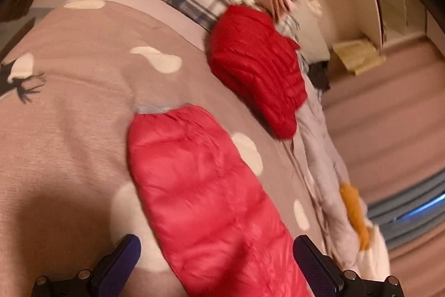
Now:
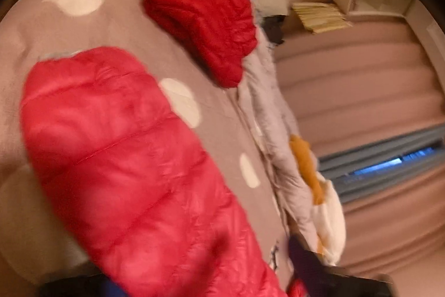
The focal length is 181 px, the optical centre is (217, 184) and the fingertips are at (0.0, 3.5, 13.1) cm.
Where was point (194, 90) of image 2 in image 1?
[257, 142]
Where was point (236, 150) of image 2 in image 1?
[291, 196]
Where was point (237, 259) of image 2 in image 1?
[284, 282]
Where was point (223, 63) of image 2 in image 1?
[280, 119]
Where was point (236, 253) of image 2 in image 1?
[284, 277]
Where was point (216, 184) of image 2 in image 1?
[273, 219]
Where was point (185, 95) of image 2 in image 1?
[251, 147]
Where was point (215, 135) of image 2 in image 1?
[274, 181]
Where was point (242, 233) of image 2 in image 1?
[291, 261]
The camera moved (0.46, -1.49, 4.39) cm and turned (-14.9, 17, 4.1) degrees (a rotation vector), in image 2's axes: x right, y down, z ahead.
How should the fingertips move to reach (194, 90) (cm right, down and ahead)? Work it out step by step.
In image 1: (257, 142)
Lens distortion: too large to triangulate
Estimated depth ≈ 21.6 cm
Right of the camera ≈ -3.0 cm
Down from the camera ≈ -12.5 cm
From the fingertips = (right, down, depth) - fingertips = (-3.0, -12.5, 21.6) - (0.0, 3.5, 13.1) = (-3.0, -16.0, 8.5) cm
Between the fingers? no
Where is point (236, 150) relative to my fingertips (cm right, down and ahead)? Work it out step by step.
In image 1: (291, 196)
Lens distortion: small
Without the rotation = (291, 196) rotated by (14.9, -17, -4.1) degrees = (233, 146)
Disparity in y = 146 - 150 = -4 px, too small to triangulate
Estimated depth ≈ 29.1 cm
Right of the camera ≈ 3.2 cm
Down from the camera ≈ -5.6 cm
From the fingertips = (right, down, depth) - fingertips = (3.2, -5.6, 29.1) - (0.0, 3.5, 13.1) = (3.2, -9.1, 16.0) cm
Between the fingers? no
